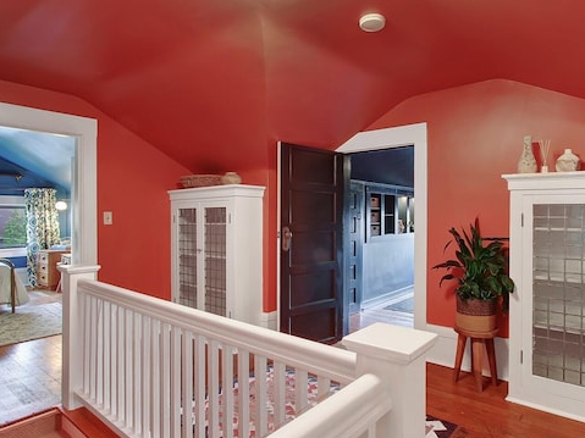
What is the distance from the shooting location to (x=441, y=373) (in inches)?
110

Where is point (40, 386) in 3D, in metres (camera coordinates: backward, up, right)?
(-2.79, -1.17, -1.73)

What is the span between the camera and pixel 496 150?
2.74 meters

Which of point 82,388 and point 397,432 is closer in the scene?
point 397,432

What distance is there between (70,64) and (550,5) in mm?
2914

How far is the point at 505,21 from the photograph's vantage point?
1.86 metres

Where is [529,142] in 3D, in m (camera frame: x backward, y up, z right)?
(-2.40, 0.52, 1.59)

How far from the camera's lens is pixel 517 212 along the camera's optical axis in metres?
2.34

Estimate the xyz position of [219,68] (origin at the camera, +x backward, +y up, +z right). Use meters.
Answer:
(-2.63, 1.01, -0.48)

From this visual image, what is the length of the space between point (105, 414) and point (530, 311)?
2.61 m

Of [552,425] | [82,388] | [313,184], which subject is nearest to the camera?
[552,425]

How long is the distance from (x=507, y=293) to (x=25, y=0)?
10.7 ft

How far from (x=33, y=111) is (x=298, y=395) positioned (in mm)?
3147

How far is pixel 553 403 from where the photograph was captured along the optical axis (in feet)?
7.11

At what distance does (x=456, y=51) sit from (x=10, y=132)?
19.1 feet

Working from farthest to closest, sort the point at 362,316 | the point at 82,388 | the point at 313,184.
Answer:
1. the point at 362,316
2. the point at 313,184
3. the point at 82,388

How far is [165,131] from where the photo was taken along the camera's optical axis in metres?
3.57

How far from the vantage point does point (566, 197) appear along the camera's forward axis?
215 centimetres

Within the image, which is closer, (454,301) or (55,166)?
(454,301)

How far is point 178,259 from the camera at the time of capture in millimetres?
3909

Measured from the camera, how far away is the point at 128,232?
371 cm

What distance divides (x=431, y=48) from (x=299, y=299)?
7.28 feet

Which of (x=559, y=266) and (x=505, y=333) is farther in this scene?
(x=505, y=333)
